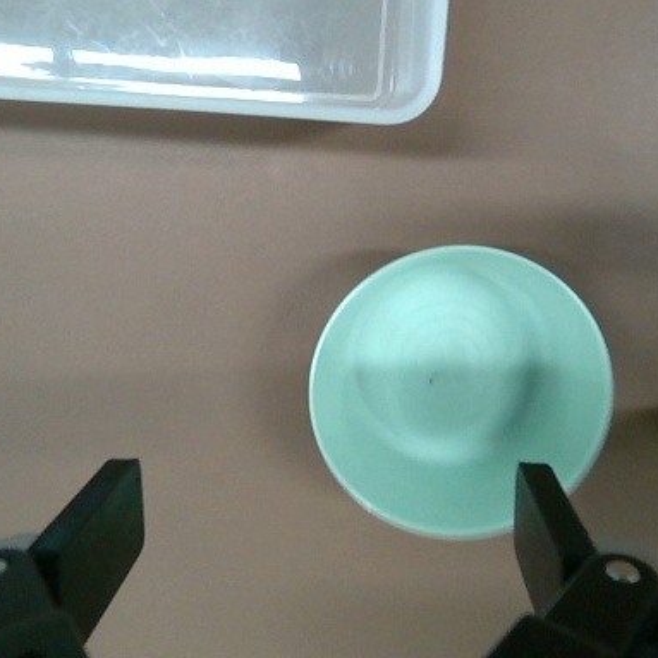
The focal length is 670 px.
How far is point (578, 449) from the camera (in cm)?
27.3
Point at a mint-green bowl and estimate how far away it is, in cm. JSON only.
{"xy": [461, 366], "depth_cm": 30.4}
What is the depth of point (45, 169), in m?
0.292
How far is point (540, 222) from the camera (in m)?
0.296
